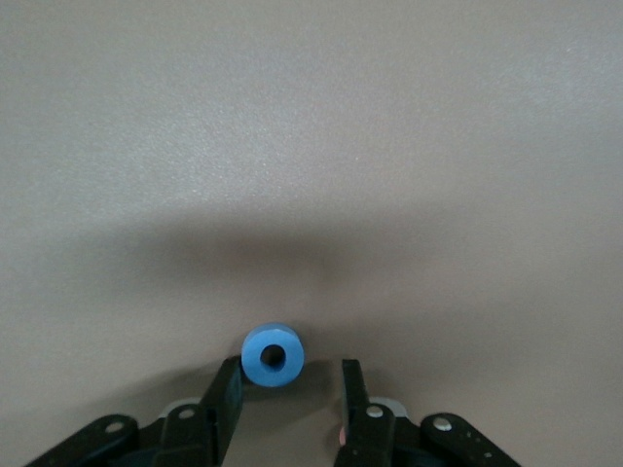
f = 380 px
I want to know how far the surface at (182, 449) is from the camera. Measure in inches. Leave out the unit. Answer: 3.6
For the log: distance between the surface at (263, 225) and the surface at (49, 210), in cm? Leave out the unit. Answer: 8.2
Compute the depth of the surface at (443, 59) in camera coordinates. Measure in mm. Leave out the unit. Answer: 162
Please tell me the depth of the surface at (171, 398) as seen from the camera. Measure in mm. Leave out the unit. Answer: 157
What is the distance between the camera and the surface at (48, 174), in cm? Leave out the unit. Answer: 14.2
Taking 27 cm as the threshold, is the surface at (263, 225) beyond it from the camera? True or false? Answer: False
